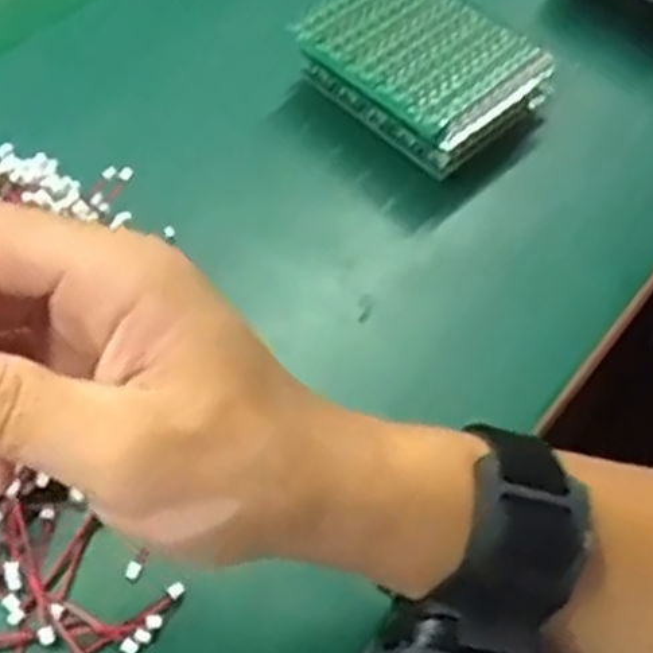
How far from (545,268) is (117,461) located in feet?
0.879

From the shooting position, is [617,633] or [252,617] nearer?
[617,633]

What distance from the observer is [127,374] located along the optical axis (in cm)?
23.8

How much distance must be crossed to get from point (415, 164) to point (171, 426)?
0.828 feet

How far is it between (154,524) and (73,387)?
3.6cm

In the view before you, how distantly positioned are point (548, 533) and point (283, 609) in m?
0.103

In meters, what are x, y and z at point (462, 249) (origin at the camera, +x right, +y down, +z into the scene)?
(0.058, -0.033, 0.429)

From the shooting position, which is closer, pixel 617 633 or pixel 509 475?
pixel 509 475

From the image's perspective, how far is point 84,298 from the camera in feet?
0.776

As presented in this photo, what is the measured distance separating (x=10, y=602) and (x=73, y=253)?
0.145 metres

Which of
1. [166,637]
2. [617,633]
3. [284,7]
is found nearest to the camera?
[617,633]

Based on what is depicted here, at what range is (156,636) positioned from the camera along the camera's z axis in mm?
325

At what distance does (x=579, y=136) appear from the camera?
48.3cm

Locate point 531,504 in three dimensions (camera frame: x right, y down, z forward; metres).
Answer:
(0.054, 0.047, 0.265)

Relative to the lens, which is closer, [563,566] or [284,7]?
[563,566]

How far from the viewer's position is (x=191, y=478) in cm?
22.9

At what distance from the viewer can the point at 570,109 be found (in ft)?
1.589

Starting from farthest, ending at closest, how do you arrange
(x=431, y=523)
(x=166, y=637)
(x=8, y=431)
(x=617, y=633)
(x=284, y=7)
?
(x=284, y=7)
(x=166, y=637)
(x=617, y=633)
(x=431, y=523)
(x=8, y=431)

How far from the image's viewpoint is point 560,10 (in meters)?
0.526

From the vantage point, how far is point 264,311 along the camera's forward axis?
399mm

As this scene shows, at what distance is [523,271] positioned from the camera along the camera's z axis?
44.0 centimetres

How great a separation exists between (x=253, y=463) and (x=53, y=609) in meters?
0.128

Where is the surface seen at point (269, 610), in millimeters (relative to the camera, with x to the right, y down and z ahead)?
(-18, 91, 328)
